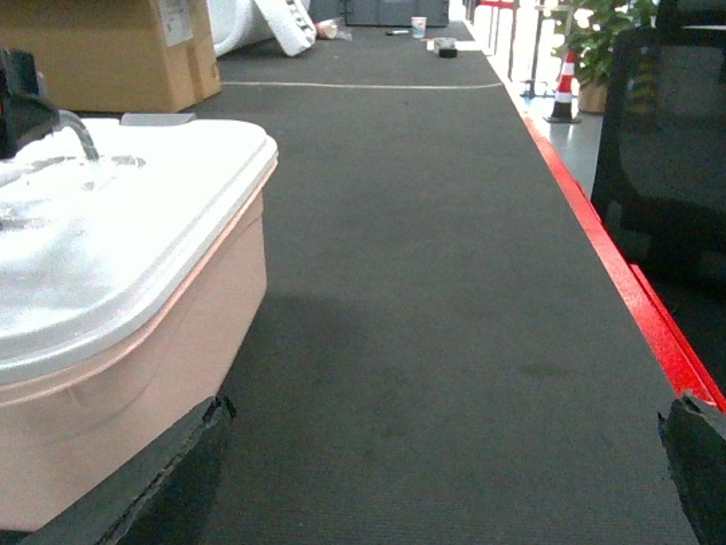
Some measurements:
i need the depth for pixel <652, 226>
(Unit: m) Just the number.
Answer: 1.227
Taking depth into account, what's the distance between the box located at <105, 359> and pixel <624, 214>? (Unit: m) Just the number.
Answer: 1.282
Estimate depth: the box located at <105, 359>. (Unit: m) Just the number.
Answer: 0.236
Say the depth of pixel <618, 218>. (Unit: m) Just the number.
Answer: 1.279
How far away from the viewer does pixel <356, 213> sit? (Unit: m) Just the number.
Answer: 0.730
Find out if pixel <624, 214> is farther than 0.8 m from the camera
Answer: yes
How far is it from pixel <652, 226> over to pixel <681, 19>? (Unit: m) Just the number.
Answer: 0.443
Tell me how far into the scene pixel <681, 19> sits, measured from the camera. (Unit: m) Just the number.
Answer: 1.104
